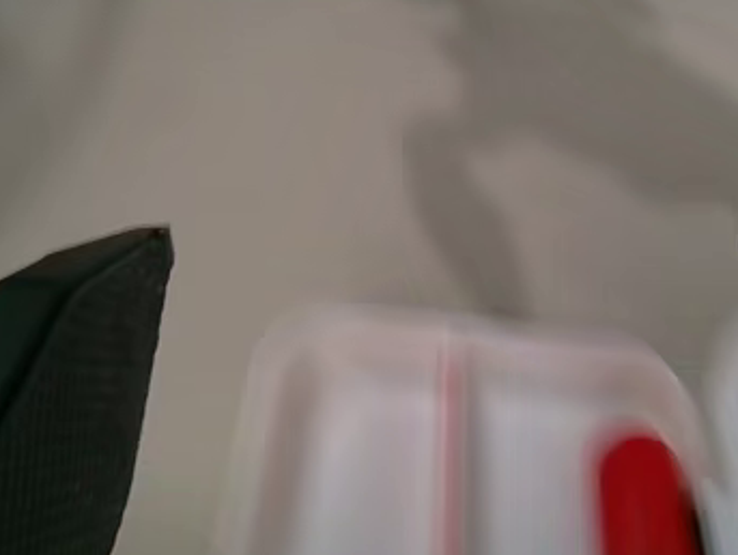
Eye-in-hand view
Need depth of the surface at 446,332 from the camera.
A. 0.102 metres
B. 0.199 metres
B
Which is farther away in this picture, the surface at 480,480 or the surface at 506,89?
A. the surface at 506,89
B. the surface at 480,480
A
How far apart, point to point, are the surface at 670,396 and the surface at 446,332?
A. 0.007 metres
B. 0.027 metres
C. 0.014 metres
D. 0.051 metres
D
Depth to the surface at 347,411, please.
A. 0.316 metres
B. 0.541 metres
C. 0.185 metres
C
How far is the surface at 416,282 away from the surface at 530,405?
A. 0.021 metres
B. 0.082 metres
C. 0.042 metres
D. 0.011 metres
C
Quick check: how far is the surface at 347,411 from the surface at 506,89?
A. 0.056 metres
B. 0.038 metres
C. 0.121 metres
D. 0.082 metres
C
